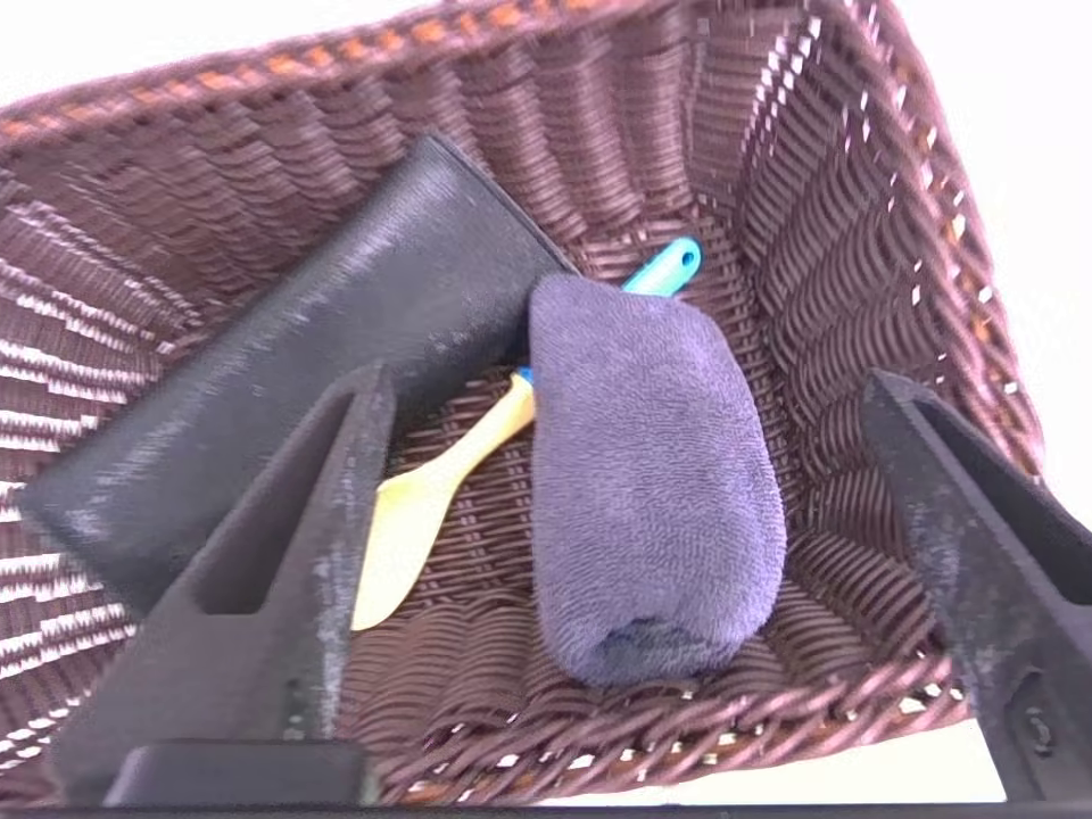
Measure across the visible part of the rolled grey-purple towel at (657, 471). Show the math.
Actual size: about 10.7 cm
Edge pixels: (657, 296), (659, 678)
Apparent size = sqrt((659 - 657)^2 + (678 - 296)^2) = 382 px
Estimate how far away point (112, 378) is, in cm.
26.4
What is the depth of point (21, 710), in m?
0.20
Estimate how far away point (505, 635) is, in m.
0.22
